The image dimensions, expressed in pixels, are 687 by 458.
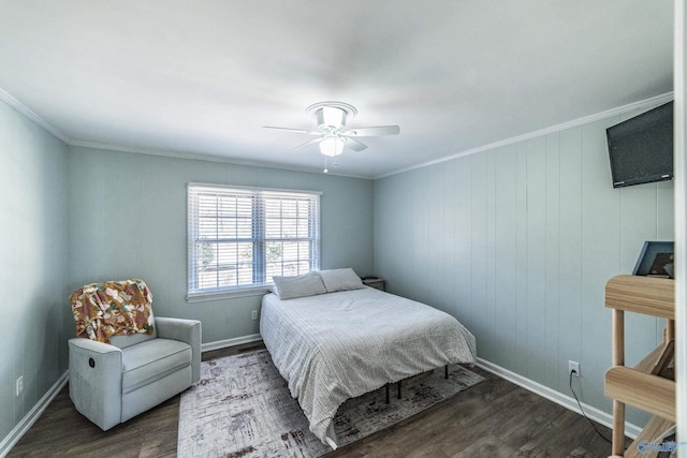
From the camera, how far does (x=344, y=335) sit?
2352 millimetres

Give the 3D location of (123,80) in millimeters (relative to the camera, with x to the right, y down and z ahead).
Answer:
(-1392, -939, 1807)

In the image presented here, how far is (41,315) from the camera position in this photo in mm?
2432

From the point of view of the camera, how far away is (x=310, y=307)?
3.19 meters

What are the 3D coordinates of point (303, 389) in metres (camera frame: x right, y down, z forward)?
(-0.31, 1.23, 2.17)

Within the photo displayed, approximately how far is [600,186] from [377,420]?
2607mm

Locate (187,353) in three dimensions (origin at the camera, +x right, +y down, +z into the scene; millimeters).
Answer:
(-1449, 1155, 2643)

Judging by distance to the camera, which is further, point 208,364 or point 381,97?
point 208,364

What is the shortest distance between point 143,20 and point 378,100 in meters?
1.39

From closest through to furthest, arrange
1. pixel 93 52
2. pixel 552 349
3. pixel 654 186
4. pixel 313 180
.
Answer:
pixel 93 52 → pixel 654 186 → pixel 552 349 → pixel 313 180

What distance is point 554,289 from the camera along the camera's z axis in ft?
8.48

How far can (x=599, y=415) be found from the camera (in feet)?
7.47

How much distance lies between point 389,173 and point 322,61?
10.1 feet

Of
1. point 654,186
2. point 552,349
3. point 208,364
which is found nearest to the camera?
point 654,186

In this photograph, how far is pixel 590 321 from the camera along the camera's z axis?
2.36 metres

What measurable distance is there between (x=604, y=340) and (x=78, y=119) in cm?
472

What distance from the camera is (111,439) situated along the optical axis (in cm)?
207

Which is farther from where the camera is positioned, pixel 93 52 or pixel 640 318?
pixel 640 318

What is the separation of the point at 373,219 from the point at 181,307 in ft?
10.2

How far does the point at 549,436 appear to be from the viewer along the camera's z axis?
2133 mm

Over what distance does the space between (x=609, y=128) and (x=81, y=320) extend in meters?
4.54

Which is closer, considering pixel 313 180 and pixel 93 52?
pixel 93 52

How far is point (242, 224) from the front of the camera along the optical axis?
387 centimetres
